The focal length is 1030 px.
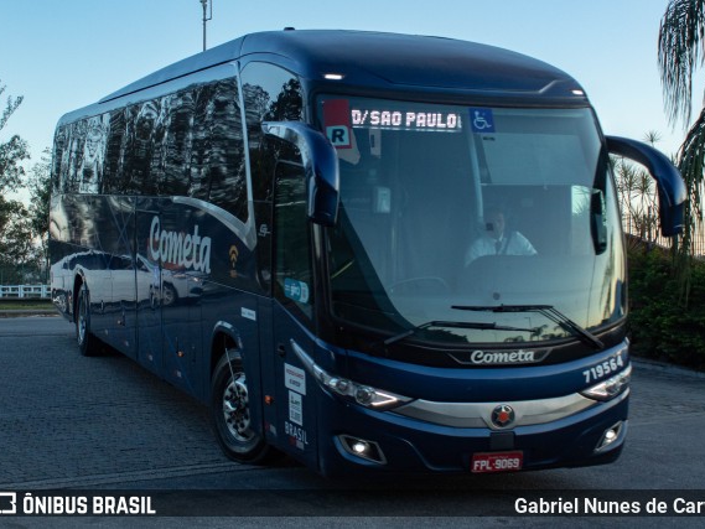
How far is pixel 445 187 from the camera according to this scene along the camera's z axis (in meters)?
6.74

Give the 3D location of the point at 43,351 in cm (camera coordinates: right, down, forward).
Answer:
(-471, 133, 1572)

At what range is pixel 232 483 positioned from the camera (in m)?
7.60

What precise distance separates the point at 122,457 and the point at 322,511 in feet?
7.73

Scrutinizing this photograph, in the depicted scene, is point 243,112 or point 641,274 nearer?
point 243,112

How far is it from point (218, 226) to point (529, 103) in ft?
9.25

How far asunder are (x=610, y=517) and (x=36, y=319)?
920 inches

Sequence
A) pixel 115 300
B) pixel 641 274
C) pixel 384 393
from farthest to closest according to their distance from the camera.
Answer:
pixel 641 274 → pixel 115 300 → pixel 384 393

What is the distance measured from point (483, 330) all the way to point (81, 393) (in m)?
6.61

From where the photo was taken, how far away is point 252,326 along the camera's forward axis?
25.2 feet

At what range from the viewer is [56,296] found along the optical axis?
1709 centimetres

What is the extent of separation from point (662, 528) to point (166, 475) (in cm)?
367

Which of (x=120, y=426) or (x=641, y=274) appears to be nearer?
(x=120, y=426)

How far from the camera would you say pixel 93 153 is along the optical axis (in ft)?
46.2

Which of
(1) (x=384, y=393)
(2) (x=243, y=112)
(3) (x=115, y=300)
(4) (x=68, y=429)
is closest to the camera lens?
(1) (x=384, y=393)

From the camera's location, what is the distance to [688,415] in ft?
36.4

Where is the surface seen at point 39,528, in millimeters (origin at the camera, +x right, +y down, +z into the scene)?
(-1940, 1633, 6366)

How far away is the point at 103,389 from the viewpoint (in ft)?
39.2

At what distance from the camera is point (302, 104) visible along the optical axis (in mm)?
6805

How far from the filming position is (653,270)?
588 inches

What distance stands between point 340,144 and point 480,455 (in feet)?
7.07

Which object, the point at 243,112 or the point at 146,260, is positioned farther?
the point at 146,260

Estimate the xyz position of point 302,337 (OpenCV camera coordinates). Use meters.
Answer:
(-0.32, 0.48, 6.68)
